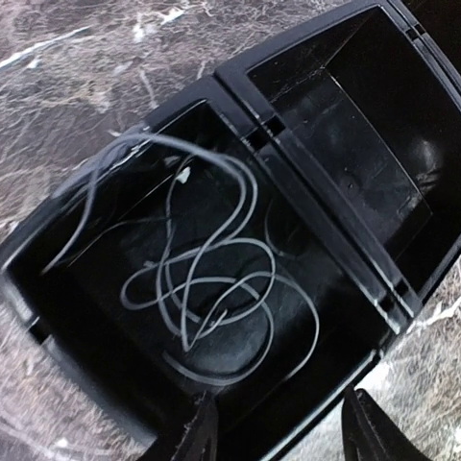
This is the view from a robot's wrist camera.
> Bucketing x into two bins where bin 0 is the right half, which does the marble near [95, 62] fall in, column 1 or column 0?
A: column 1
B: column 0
A
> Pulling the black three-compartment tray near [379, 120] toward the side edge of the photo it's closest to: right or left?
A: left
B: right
B
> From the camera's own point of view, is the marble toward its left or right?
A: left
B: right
A
